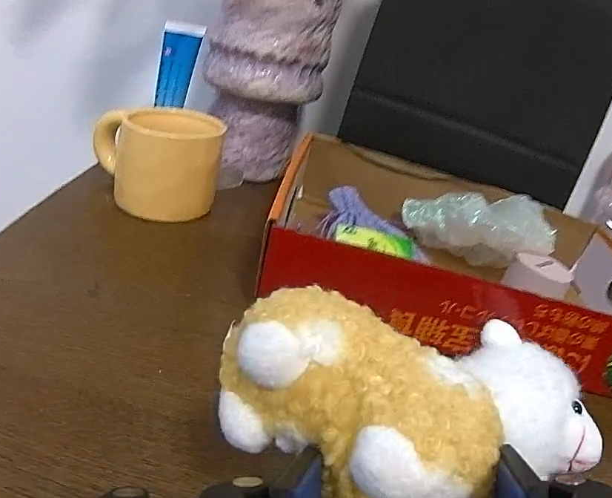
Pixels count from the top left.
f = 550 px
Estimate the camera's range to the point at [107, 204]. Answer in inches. 18.8 in
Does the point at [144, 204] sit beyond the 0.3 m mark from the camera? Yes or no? yes
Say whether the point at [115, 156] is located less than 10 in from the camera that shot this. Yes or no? no
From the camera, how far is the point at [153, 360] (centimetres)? 30.9 cm
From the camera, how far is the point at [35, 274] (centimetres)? 35.7 cm
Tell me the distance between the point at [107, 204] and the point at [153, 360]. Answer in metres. 0.217 m
